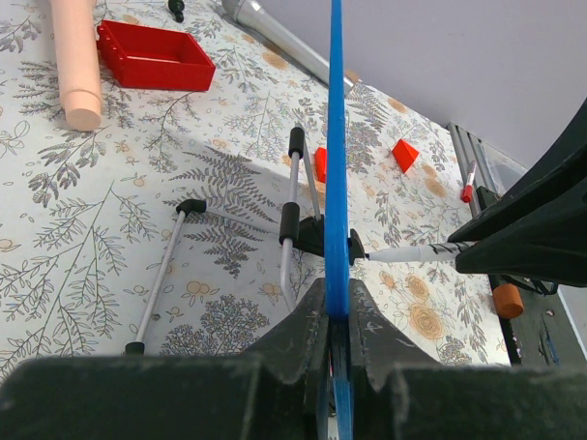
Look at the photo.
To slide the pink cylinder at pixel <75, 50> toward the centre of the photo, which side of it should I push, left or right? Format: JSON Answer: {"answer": "left"}
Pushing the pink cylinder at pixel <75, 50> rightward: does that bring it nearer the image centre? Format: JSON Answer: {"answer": "yes"}
